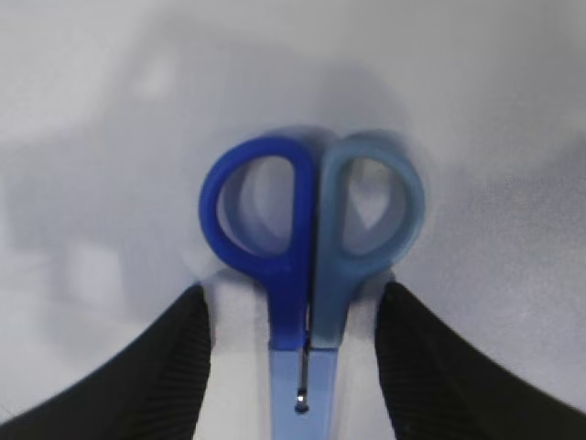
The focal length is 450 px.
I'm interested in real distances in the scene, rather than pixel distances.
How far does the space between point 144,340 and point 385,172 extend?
6.5 centimetres

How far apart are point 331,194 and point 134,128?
1.92 inches

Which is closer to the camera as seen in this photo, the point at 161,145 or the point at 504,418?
the point at 504,418

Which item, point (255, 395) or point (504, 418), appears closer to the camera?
point (504, 418)

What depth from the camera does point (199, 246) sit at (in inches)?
4.50

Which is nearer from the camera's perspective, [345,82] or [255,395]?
[345,82]

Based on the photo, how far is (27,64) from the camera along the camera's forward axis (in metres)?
0.101

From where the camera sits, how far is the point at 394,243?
0.112 m

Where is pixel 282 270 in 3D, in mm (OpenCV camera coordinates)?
(-3, 17, 110)

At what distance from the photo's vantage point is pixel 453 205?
0.365 ft

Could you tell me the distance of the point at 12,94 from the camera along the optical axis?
10.3cm

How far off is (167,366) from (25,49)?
2.96 inches

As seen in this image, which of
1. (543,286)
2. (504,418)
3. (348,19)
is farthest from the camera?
(543,286)

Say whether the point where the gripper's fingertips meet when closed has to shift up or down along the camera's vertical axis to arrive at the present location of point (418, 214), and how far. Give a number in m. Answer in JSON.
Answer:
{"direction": "up", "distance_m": 0.023}

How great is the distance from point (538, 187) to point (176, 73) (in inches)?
3.53

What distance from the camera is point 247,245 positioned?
4.43 inches

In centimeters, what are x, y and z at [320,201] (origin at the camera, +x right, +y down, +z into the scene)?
(0.6, 0.0, 10.7)

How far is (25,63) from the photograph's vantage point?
3.97 inches

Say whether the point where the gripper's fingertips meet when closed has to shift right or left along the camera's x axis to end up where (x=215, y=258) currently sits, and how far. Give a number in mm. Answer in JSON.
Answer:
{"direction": "left", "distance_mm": 19}

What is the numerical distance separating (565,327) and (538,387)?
20 millimetres

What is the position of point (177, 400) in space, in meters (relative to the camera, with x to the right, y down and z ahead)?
(-0.023, 0.039, 0.090)

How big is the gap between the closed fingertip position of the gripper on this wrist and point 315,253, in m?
0.018

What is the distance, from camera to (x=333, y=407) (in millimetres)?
131

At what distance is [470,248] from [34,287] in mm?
113

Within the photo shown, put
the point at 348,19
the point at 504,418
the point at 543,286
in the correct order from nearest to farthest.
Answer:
the point at 504,418, the point at 348,19, the point at 543,286

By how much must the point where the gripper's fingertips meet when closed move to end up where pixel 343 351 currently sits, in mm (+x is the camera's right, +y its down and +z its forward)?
(15, 16, 4)

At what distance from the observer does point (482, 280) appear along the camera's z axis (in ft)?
0.386
